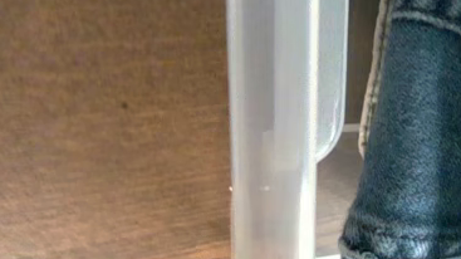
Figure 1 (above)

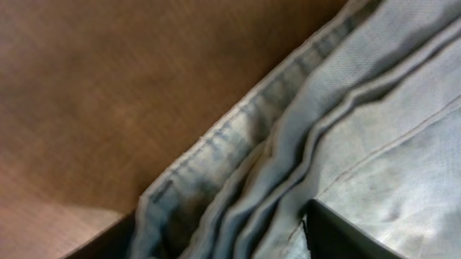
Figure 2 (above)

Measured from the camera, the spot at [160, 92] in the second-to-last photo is 17.7 cm away.
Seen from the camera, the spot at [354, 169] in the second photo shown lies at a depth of 11.0 cm.
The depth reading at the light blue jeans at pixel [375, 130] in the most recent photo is 10.5 cm.
